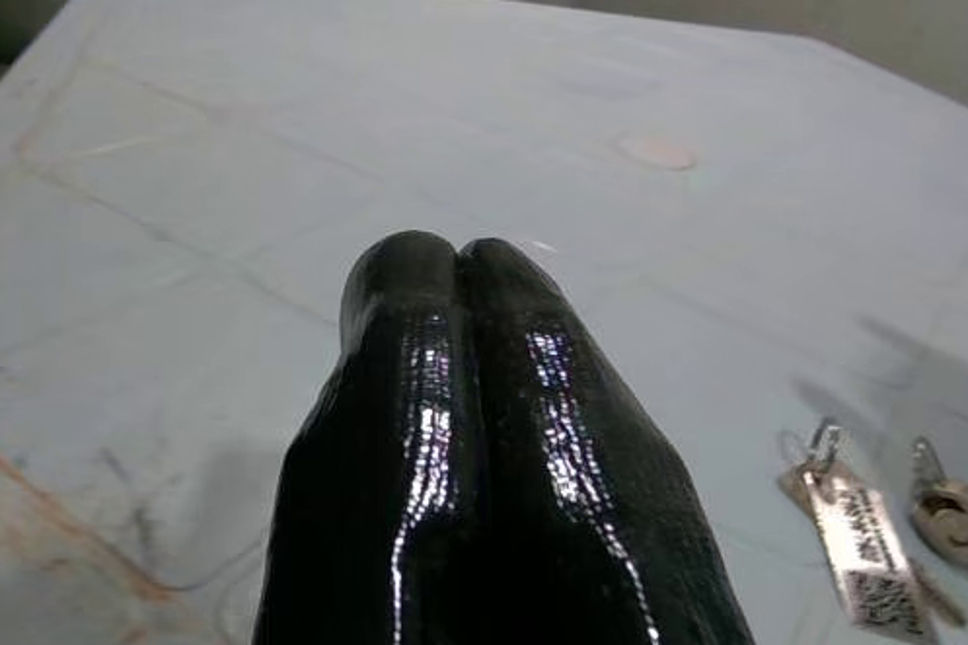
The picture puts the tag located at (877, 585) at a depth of 20.7cm.
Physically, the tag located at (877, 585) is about 5.3cm in length.
